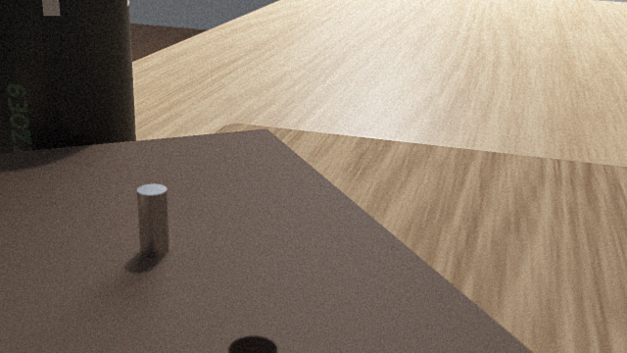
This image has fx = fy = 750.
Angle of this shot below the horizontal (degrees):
21°
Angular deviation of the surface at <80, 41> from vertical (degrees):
0°
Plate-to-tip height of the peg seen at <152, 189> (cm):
2 cm
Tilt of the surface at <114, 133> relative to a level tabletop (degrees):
90°
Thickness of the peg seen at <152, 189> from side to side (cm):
1 cm
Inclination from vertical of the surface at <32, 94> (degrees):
0°
